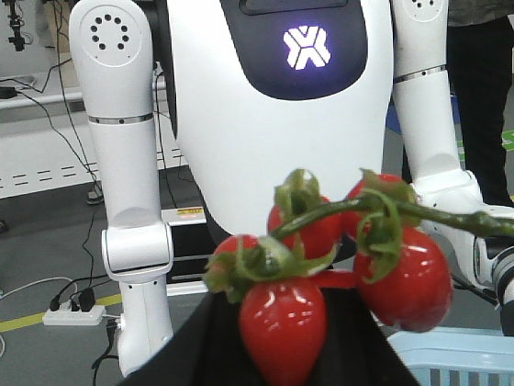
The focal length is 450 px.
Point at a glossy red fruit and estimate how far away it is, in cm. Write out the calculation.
Pixel: (413, 298)
Edges: (368, 305), (447, 262)
Size in pixels = √((447 − 368)² + (305 − 262)²) = 90 px
Physical size ≈ 1.9 cm
Depth = focal length × physical size / size in pixels = 450 × 1.9 / 90 = 9.5 cm
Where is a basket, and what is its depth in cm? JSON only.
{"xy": [465, 368], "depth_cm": 38.8}
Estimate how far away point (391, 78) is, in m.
0.627
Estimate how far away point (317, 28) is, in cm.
54.3
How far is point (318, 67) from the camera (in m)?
0.544
